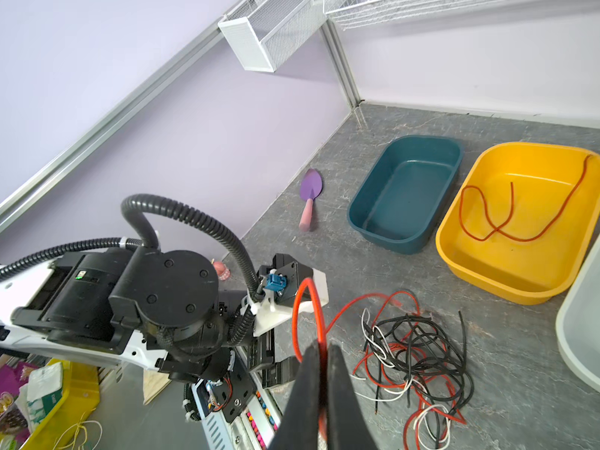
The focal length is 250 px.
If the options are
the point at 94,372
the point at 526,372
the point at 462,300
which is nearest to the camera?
the point at 526,372

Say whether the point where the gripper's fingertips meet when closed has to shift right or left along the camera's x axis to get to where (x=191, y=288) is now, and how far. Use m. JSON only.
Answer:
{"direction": "left", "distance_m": 0.093}

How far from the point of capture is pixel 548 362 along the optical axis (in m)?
0.294

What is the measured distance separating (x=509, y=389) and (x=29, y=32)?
2.916ft

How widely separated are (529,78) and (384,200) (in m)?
0.358

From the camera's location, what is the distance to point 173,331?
8.22 inches

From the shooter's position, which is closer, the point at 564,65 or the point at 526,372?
the point at 526,372

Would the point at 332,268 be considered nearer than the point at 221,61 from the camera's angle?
Yes

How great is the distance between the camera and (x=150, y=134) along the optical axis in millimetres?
594

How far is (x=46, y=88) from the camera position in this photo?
492 millimetres

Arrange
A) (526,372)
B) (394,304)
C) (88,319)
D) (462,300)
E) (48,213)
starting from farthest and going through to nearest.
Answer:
1. (48,213)
2. (394,304)
3. (462,300)
4. (526,372)
5. (88,319)

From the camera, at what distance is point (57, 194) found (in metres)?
0.552

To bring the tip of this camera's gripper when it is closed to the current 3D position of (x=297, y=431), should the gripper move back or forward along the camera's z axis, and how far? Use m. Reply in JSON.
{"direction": "back", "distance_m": 0.036}

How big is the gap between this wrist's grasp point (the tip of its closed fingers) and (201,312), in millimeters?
139

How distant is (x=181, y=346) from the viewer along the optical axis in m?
0.249

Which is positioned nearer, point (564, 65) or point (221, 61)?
point (564, 65)

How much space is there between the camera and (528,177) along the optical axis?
409 mm

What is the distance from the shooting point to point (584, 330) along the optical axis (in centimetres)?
28.7

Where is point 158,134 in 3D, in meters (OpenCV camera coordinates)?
(-0.321, -0.196, 0.603)

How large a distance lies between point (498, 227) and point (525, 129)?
9.27 inches

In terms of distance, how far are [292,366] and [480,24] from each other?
2.130 feet

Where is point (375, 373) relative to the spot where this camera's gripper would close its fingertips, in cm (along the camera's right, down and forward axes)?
(11.3, 17.0, 29.7)

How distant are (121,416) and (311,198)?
645mm

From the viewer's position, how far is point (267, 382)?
292mm

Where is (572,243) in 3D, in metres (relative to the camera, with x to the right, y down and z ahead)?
(0.392, 0.025, 0.329)

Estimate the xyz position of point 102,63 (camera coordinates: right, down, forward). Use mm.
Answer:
(-381, -294, 516)

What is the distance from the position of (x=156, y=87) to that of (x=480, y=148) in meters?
0.698
